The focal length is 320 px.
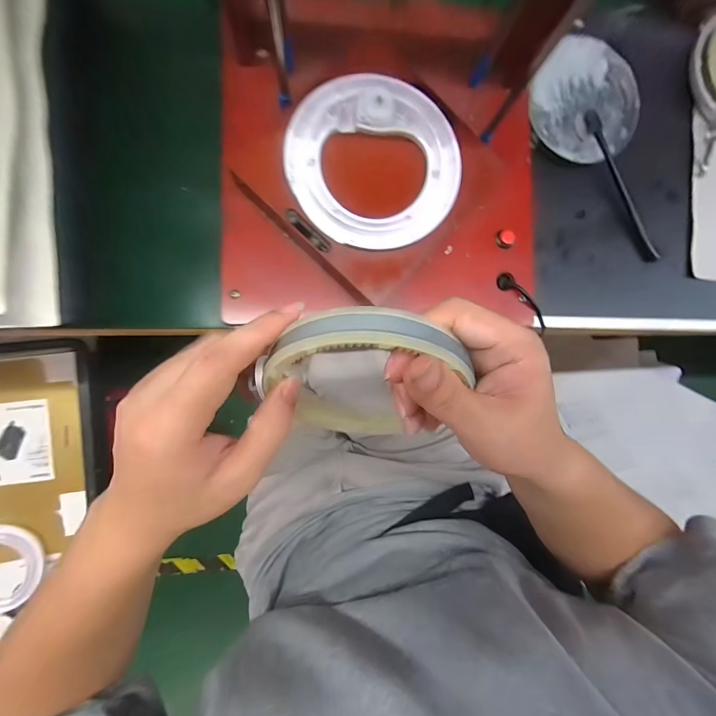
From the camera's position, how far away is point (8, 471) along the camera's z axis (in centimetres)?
52.8

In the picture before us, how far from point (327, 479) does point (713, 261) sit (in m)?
0.906

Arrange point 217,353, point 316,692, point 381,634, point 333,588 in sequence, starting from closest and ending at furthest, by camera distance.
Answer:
point 217,353, point 316,692, point 381,634, point 333,588

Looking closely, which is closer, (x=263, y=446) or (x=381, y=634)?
(x=263, y=446)

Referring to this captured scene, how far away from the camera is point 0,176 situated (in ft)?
0.688

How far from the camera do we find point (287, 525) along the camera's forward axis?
0.429 m

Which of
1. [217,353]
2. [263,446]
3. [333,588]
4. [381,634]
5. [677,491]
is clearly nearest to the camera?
[217,353]

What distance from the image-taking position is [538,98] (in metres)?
0.346

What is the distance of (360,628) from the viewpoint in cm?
25.3

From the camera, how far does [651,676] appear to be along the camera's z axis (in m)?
0.165

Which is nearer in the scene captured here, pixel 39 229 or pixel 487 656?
pixel 487 656

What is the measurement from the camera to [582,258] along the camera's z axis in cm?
35.4

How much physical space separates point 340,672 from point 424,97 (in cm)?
42.7

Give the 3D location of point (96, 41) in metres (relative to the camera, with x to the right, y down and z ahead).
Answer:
(-0.246, -0.297, 0.302)

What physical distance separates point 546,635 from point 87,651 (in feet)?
0.933

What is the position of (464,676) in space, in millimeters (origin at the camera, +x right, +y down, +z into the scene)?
(63, 189, 191)

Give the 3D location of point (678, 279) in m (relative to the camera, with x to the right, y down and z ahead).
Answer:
(0.375, -0.092, 0.376)

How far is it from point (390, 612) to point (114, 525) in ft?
0.696

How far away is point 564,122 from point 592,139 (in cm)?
3.5

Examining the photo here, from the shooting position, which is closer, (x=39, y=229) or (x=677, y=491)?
(x=39, y=229)

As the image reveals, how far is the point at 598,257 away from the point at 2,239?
0.516 metres

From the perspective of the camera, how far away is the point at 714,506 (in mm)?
655

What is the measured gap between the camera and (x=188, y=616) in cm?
77.7
